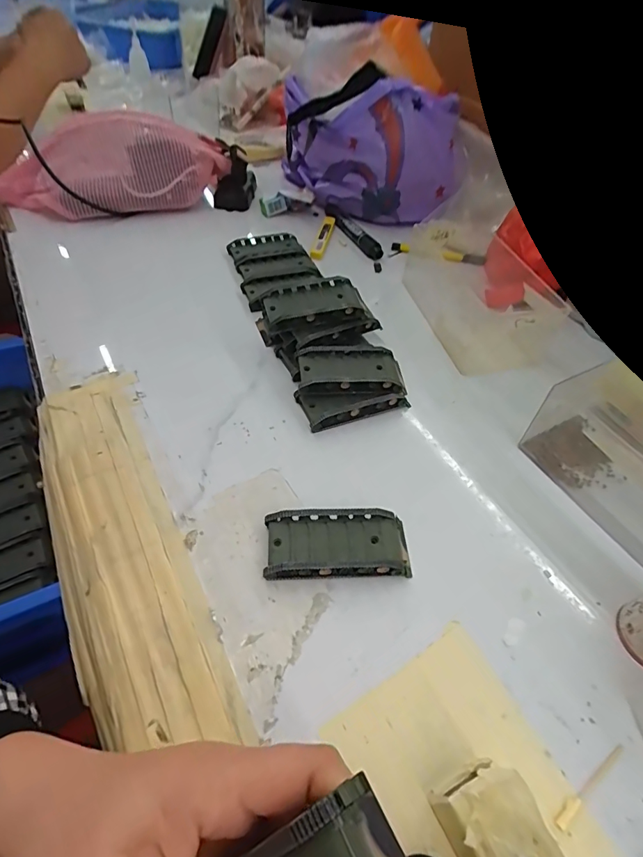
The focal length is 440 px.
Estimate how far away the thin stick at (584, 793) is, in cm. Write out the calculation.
Edges: (619, 745), (558, 829)
Physical size ~ 5.5 cm
Size in pixels = sqrt((619 - 558)**2 + (829 - 745)**2) = 104 px
Distance from the camera = focal length * physical size / size in pixels = 440 * 5.5 / 104 = 23.3 cm
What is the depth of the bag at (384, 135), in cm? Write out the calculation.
Edges: (282, 162), (464, 163)
Physical size ~ 24.5 cm
Size in pixels = sqrt((464 - 282)**2 + (163 - 162)**2) = 182 px
Distance from the camera = focal length * physical size / size in pixels = 440 * 24.5 / 182 = 59.2 cm
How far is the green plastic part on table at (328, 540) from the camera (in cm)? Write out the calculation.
Edges: (267, 545), (406, 543)
Physical size ~ 9.5 cm
Size in pixels = sqrt((406 - 267)**2 + (545 - 543)**2) = 139 px
Distance from the camera = focal length * physical size / size in pixels = 440 * 9.5 / 139 = 30.1 cm
